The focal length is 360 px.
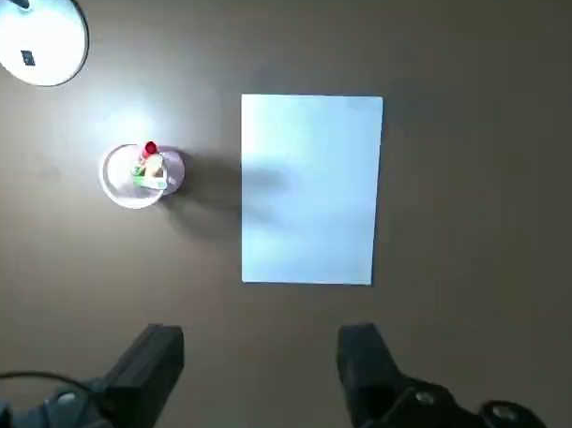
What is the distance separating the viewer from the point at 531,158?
22.05 inches

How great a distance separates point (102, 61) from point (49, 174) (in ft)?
0.65

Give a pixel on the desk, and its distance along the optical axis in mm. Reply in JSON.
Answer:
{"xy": [470, 222], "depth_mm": 581}

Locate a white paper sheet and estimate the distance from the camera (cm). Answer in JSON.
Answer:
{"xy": [311, 190], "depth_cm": 57.2}

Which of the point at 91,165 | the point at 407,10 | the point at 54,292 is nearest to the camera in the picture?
the point at 407,10

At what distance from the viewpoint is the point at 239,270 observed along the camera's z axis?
1.965 feet

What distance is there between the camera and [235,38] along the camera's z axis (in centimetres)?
52.8

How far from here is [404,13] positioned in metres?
0.52

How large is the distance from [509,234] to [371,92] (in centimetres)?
32.2

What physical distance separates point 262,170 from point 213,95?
5.25 inches

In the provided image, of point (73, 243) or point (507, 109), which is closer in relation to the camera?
point (507, 109)

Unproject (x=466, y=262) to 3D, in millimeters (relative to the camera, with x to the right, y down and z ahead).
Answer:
(297, 80, 594)

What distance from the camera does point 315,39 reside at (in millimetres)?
528

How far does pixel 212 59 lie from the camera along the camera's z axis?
53.4 cm

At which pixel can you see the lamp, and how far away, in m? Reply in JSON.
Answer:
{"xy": [36, 40], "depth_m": 0.510}

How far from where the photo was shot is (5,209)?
1.904 ft

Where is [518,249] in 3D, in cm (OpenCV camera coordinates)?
(38.0, 5.8, 58.9)

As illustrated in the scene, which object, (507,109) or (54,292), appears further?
(54,292)

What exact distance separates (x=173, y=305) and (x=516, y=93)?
2.090 ft

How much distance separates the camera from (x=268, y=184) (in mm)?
571
